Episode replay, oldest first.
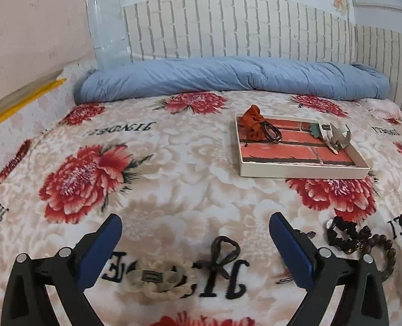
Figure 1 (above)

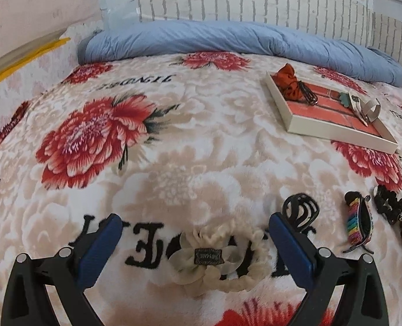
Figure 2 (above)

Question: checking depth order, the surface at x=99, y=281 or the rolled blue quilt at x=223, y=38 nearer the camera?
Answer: surface at x=99, y=281

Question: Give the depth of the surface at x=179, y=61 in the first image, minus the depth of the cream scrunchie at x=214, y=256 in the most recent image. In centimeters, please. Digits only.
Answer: 72

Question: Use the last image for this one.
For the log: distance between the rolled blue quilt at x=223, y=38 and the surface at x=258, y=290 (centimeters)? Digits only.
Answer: 82

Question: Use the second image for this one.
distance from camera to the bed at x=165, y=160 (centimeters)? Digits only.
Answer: 23

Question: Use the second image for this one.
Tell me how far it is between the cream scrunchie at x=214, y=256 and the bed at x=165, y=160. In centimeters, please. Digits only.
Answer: 14

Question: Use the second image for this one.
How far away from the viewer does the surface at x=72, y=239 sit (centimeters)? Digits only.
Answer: 15

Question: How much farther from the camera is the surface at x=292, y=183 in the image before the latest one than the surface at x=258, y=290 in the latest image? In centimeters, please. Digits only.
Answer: 19

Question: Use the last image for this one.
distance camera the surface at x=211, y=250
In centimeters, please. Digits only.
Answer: 14

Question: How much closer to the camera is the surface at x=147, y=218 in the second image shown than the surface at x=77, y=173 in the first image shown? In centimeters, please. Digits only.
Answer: 18

